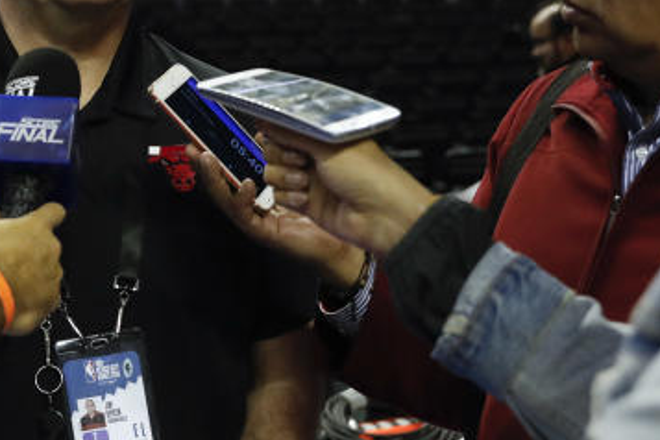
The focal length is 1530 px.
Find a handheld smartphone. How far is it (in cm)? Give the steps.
Pixel: (304, 104)
Opposite edges: (206, 82), (394, 122)
Size in the image = √((394 - 206)² + (122 - 82)²) = 192 px
Real size ≈ 15.2 cm
Depth = focal length · real size / size in the image = 1530 · 15.2 / 192 = 121.1 cm
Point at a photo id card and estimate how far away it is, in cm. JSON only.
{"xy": [108, 400], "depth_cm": 138.9}
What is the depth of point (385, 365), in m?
1.482
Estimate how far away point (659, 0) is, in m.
1.348
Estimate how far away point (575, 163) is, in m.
1.431
